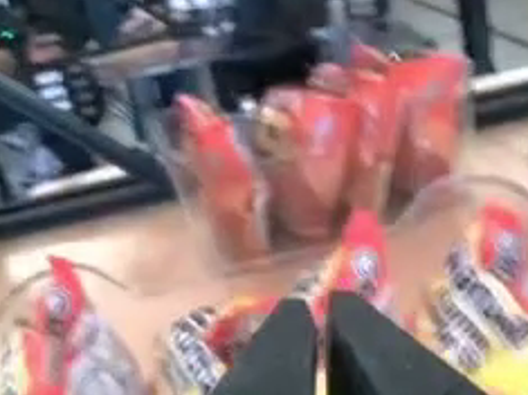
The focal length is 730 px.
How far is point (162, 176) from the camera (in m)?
0.780
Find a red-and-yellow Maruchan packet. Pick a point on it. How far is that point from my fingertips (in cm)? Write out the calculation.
Where the fingertips would meet: pixel (306, 338), depth ≈ 10.9 cm
Red-and-yellow Maruchan packet: pixel (216, 151), depth ≈ 55.6 cm
Ahead = object depth - fingertip depth = 55.6 - 10.9 = 44.7 cm
Right of the fingertips ≈ -2.5 cm
Down from the fingertips ≈ -6.6 cm
Distance = sqrt(ahead^2 + right^2 + down^2) = sqrt(44.7^2 + (-2.5)^2 + (-6.6)^2) = 45.3 cm
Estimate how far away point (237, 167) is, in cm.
55.7
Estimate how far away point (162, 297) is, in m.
0.566
